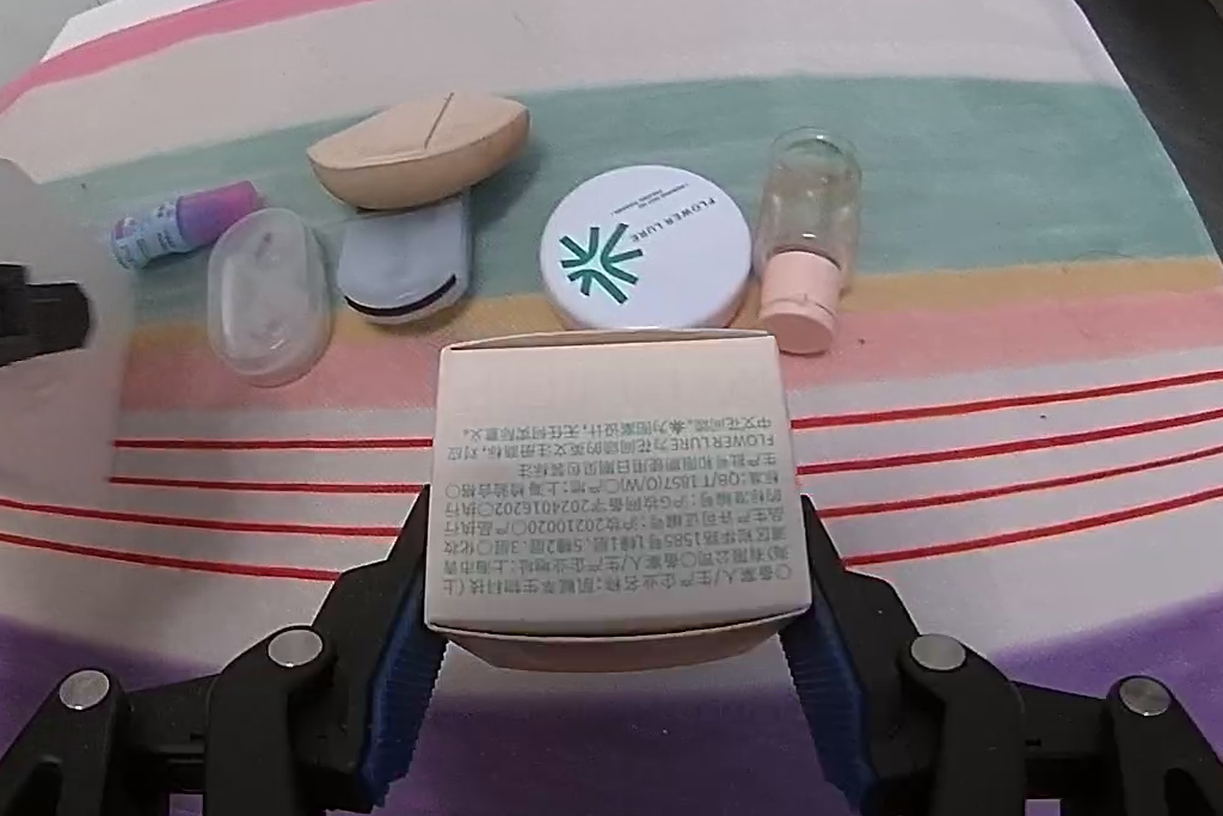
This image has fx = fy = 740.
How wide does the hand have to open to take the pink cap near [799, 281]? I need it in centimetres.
~2.0 cm
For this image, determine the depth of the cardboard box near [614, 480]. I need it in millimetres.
~94 mm
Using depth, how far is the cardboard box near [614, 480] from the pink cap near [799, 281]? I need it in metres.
~0.103 m
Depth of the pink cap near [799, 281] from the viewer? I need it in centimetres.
~18.0 cm
